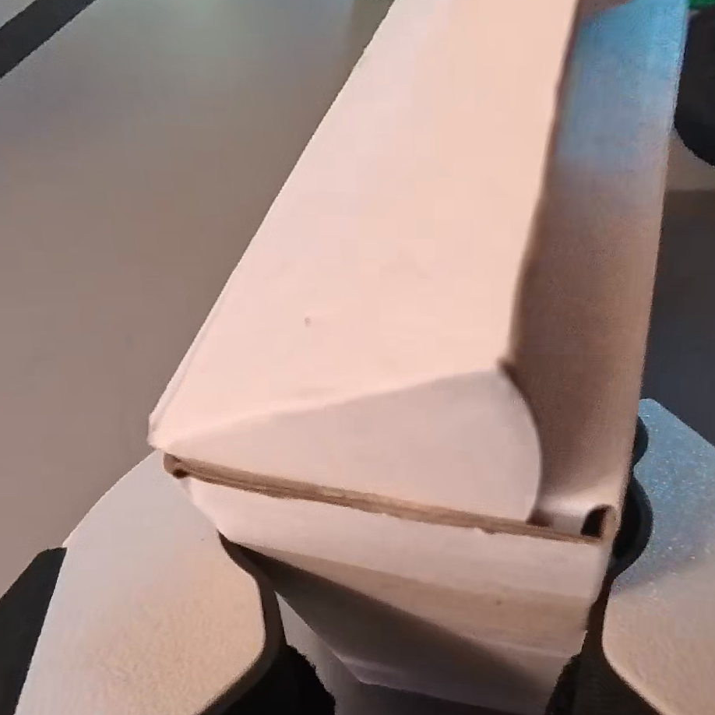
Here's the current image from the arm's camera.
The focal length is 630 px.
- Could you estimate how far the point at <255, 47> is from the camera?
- 40.0 centimetres
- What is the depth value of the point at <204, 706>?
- 6.4 centimetres
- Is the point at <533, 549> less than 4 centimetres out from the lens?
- no
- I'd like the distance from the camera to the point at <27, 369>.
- 25.2 centimetres
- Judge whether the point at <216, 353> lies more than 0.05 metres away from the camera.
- yes
